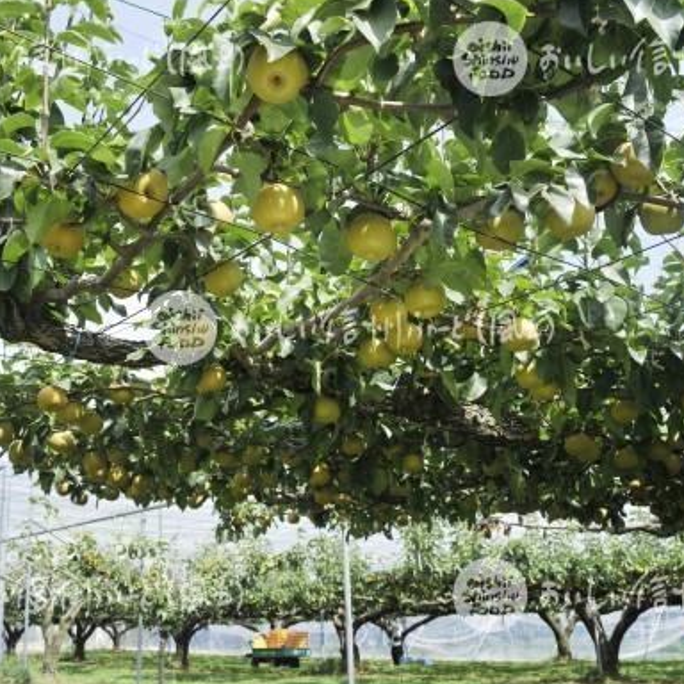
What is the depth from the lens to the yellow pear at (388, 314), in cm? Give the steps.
Edge pixels: (369, 315), (407, 315)
Physical span across the view ≈ 10.4 cm
Span in pixels = 407 - 369 = 38 px
Focal length ≈ 910 px
Depth = focal length * physical span / span in pixels = 910 * 10.4 / 38 = 249.1 cm
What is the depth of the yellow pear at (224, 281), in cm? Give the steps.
Edge pixels: (204, 279), (243, 279)
Physical span across the view ≈ 11.0 cm
Span in pixels = 243 - 204 = 39 px
Depth = focal length * physical span / span in pixels = 910 * 11.0 / 39 = 256.7 cm
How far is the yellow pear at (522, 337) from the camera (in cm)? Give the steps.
Edge pixels: (500, 335), (538, 335)
Physical span across the view ≈ 12.8 cm
Span in pixels = 538 - 500 = 38 px
Depth = focal length * physical span / span in pixels = 910 * 12.8 / 38 = 306.5 cm
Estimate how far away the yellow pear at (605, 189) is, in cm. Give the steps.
Edge pixels: (602, 168), (602, 209)
Physical span across the view ≈ 8.8 cm
Span in pixels = 209 - 168 = 41 px
Depth = focal length * physical span / span in pixels = 910 * 8.8 / 41 = 195.3 cm
